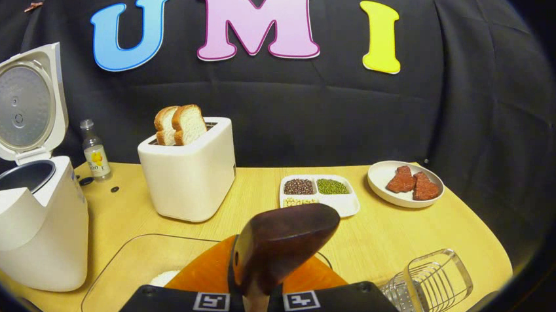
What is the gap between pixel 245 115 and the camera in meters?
0.587

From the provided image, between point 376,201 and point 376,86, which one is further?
point 376,86

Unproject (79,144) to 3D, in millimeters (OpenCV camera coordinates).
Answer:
(-737, -37, 522)

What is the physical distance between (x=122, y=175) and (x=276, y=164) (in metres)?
0.465

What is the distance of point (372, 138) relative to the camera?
2.220 feet

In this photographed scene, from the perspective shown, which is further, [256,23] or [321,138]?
[321,138]

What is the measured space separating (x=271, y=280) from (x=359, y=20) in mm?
743

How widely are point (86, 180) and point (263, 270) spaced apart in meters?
0.635

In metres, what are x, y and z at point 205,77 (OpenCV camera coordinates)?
(-0.197, -0.249, 0.525)

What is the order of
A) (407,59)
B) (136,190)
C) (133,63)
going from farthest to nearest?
1. (407,59)
2. (133,63)
3. (136,190)

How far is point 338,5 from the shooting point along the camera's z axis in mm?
474

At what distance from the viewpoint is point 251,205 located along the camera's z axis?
15.67 inches

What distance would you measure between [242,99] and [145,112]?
12.07 inches

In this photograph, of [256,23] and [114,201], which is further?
[256,23]

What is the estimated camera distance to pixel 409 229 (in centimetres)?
30.7

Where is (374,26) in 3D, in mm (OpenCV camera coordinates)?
(341, -472, 514)

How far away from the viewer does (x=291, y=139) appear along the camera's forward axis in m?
0.636

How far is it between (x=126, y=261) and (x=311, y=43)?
710 millimetres

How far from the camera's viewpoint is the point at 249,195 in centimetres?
42.9

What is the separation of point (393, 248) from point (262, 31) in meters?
0.641

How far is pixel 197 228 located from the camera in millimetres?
323

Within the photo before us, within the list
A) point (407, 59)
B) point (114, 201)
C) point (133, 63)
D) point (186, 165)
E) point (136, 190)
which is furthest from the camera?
point (407, 59)

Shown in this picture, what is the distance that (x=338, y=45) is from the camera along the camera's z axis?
20.93 inches
